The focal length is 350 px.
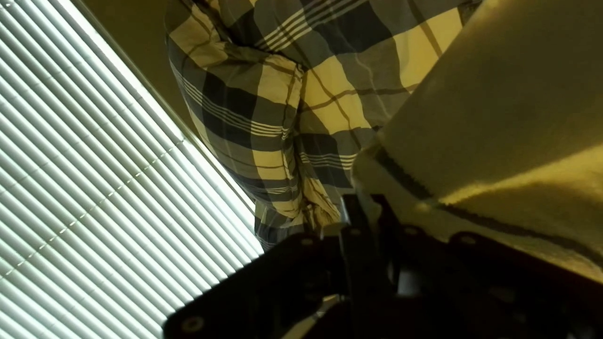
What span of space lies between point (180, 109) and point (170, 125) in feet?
0.305

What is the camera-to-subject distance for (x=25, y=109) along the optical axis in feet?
4.145

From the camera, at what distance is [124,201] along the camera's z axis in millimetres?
1447

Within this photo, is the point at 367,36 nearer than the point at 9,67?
Yes

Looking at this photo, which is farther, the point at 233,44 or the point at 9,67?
the point at 9,67

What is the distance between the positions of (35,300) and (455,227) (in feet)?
5.515

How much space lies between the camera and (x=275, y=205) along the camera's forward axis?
1155 mm

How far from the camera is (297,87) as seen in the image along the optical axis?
706 mm

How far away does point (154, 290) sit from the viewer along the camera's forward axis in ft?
5.061

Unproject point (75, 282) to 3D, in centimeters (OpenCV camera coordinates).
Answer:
(-91.9, 44.2, 139.0)

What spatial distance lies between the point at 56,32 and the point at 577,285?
1635 millimetres

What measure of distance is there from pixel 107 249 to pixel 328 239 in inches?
61.92

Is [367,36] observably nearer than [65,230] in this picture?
Yes

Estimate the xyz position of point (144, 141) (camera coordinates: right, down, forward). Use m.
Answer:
(-0.676, -0.133, 1.461)

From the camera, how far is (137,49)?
1.358 meters

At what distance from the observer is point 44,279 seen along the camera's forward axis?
1.339 meters

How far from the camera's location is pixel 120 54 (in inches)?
53.57

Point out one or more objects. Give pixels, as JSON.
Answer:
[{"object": "towel", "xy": [494, 108]}]
